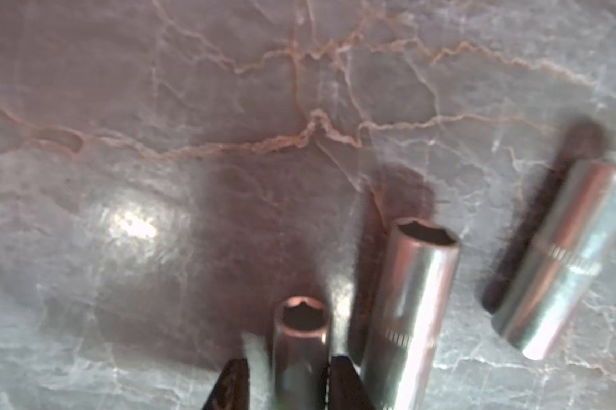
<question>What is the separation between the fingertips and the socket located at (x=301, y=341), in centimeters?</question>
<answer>1.8</answer>
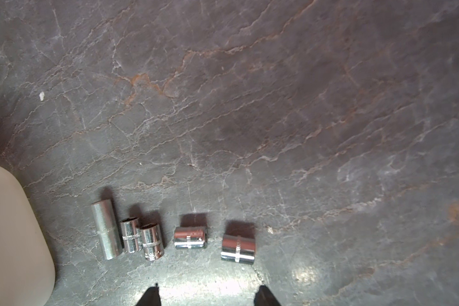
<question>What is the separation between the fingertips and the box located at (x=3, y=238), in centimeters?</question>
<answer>18.1</answer>
